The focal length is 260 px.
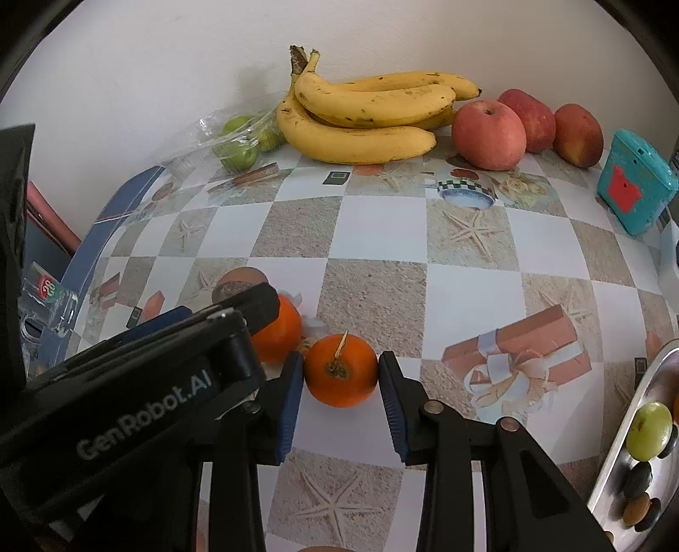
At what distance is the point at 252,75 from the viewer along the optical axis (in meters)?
0.267

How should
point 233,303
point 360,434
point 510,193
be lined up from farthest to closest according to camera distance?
point 510,193
point 360,434
point 233,303

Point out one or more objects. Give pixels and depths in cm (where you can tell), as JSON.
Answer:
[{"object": "counter", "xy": [463, 272], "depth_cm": 15.2}, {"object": "metal tray", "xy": [615, 463]}, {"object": "green fruit", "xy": [649, 431]}]

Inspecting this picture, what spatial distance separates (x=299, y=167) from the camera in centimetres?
25.0

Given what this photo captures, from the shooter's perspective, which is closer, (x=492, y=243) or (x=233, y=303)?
(x=233, y=303)

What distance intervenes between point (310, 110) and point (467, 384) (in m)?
0.266

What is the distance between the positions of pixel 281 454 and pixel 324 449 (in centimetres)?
6.8

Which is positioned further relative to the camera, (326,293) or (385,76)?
(385,76)

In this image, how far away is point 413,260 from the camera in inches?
6.45

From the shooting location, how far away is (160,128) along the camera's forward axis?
1.148ft

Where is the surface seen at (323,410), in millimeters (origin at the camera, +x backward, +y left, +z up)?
(-133, 8, -65)

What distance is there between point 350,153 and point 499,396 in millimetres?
223

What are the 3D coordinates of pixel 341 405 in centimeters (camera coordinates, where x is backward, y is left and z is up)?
(-11.5, -0.2, -5.3)

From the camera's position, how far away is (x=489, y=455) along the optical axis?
0.062 metres

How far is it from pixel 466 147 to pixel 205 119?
0.389 meters

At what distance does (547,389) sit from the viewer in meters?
0.105

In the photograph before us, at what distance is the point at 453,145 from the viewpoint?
224 mm

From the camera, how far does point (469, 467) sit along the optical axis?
0.050 metres
